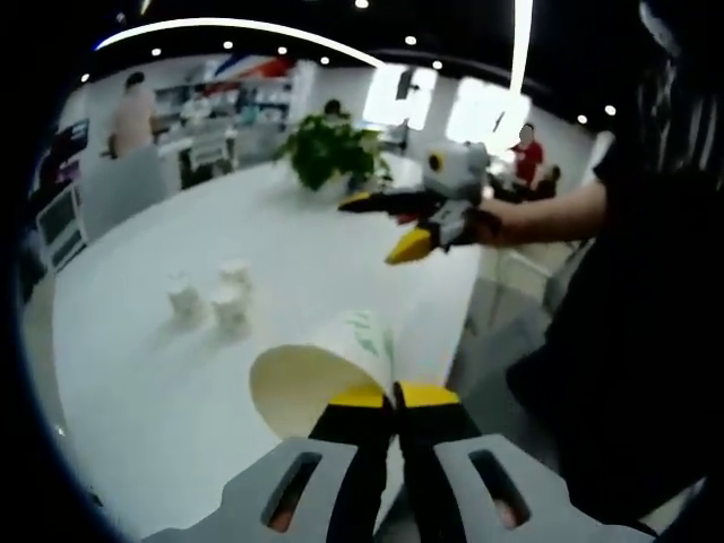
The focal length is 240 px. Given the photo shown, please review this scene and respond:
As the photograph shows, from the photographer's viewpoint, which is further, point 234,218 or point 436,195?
point 234,218

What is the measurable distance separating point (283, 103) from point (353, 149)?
5578 millimetres

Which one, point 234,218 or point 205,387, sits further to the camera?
point 234,218

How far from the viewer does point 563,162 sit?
3709mm

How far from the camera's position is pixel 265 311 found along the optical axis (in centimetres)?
40.1

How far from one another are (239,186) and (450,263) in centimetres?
90.1

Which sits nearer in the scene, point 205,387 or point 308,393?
point 308,393

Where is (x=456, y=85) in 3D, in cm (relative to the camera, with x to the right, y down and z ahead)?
(148.2, -423.3, 386.7)

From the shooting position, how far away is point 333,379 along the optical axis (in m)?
0.088

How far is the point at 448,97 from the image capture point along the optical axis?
13.439ft

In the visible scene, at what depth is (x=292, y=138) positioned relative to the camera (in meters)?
0.647

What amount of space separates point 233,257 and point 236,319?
0.809 ft

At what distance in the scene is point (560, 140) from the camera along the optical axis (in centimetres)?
353.2

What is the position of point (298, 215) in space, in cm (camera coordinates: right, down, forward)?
(-28.4, -19.9, 70.2)

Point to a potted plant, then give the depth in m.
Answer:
(324, 148), 0.623 m

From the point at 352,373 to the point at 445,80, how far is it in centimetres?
596.4

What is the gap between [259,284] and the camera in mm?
448

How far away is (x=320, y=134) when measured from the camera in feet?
2.107

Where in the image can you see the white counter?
[148,375]
